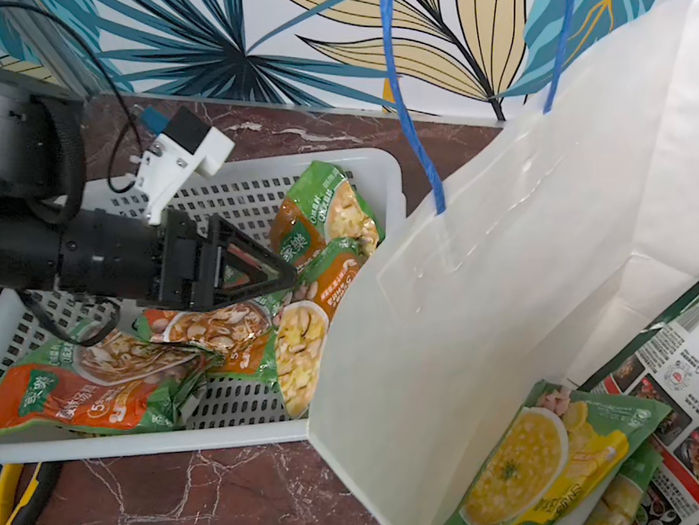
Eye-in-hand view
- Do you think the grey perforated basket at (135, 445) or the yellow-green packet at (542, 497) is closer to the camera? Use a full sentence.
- When the grey perforated basket at (135, 445) and the yellow-green packet at (542, 497) are compared by distance to the camera, the closer is the yellow-green packet.
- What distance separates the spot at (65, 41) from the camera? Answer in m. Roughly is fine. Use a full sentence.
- The spot at (65, 41) is at a depth of 0.88 m.
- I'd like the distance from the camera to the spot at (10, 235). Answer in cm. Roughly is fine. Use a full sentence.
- The estimated depth of the spot at (10, 235) from the camera is 37 cm.
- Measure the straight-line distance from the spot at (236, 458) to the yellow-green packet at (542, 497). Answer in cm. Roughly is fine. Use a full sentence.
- Between the spot at (236, 458) and the yellow-green packet at (542, 497), the distance is 28 cm.
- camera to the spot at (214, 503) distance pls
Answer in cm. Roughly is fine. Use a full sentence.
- From where the picture was taken, the spot at (214, 503) is about 46 cm away.
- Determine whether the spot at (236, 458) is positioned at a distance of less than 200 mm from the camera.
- No
